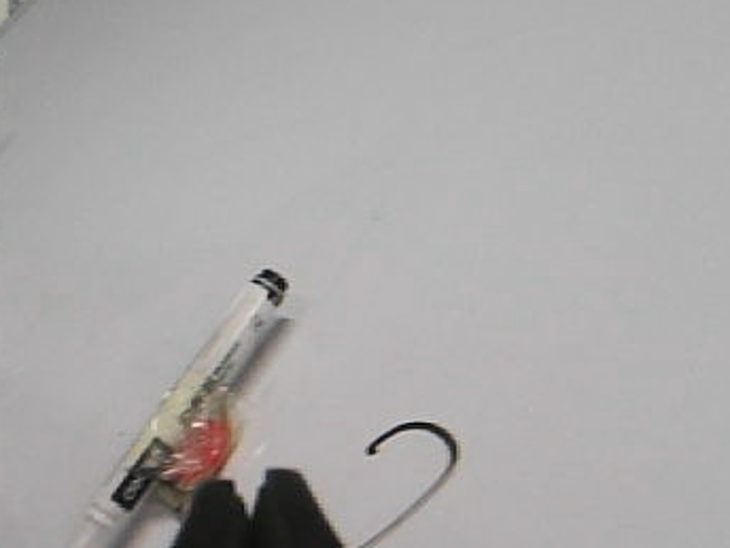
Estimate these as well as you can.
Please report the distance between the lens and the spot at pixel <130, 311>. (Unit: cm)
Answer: Its depth is about 50.4cm.
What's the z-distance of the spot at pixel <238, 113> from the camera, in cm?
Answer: About 57.0cm.
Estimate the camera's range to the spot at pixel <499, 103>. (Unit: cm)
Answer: Estimated at 44.3cm.
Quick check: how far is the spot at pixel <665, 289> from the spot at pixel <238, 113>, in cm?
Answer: Just about 30.1cm.
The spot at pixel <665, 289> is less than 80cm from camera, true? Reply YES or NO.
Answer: YES
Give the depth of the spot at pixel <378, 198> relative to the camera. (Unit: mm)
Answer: The depth is 447mm.
